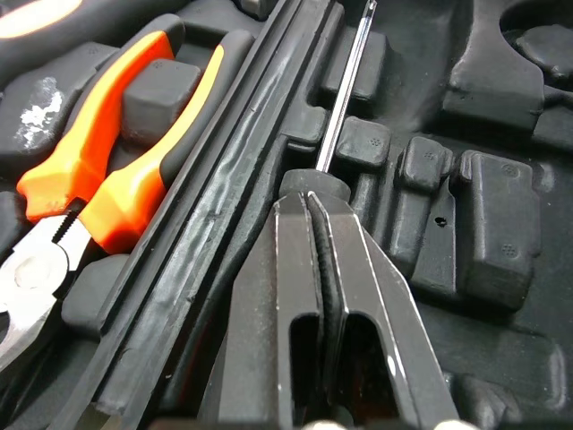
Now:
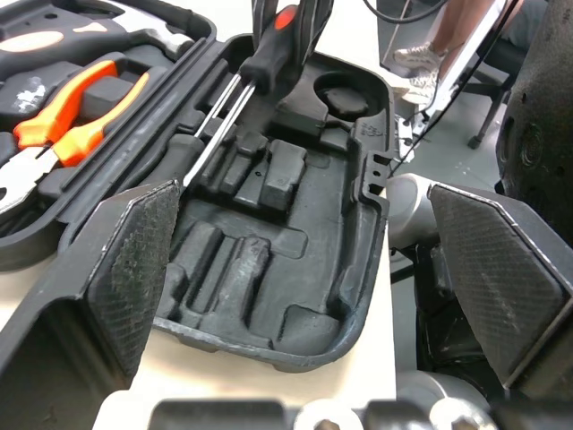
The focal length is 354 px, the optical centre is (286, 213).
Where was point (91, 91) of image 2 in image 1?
[135, 92]
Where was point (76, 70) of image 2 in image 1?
[109, 56]
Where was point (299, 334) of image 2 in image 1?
out of view
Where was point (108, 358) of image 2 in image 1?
on the gripper
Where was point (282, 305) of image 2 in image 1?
out of view
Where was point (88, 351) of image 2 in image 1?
on the gripper
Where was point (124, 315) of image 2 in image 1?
on the gripper
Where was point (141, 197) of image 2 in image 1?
moved
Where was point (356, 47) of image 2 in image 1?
out of view
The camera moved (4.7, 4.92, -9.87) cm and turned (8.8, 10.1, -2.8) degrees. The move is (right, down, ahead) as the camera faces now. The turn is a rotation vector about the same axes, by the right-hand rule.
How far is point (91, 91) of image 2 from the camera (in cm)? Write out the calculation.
Match in image 1: (135, 92)
Lens distortion: small
With the camera's turn undone = (135, 92) rotated by (-8.8, -10.1, 2.8) degrees = (68, 133)
Shift in y = 133 - 91 = 42 px
Pixels from centre = 133 - 213 = -80 px
Depth = (focal length * move down - pixels from centre * move ahead) / shift = (354 * 4.92 - (-80) * (-9.87)) / 42 = (1741.68 - 789.6) / 42 = 952.08 / 42 = 22.7 cm
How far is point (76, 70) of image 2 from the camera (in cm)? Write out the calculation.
Match in image 1: (109, 56)
Lens distortion: small
With the camera's turn undone = (109, 56) rotated by (-8.8, -10.1, 2.8) degrees = (44, 94)
Shift in x = 44 - 76 = -32 px
Pixels from centre = 44 - 286 = -242 px
Depth = (focal length * move right - pixels from centre * move ahead) / shift = (354 * 4.7 - (-242) * (-9.87)) / (-32) = (1663.8 - 2388.54) / (-32) = -724.74 / (-32) = 22.6 cm
